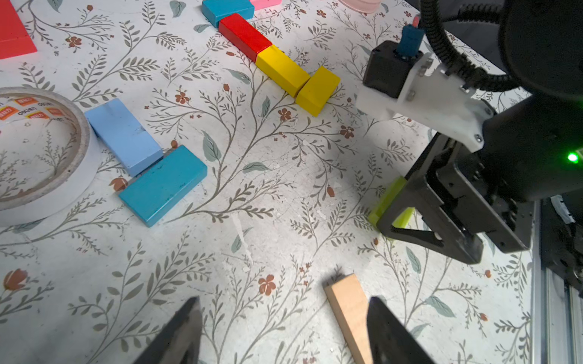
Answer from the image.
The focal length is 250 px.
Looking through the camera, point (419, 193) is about eighteen centimetres away.
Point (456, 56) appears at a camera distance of fifteen centimetres.
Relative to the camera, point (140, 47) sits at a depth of twenty-five centimetres.
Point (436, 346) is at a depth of twenty-two centimetres.
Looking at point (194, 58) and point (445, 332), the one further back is point (194, 58).
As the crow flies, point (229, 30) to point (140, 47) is ten centimetres.
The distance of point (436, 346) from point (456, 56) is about twenty-one centimetres.
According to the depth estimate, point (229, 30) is twenty-nine centimetres from the camera.
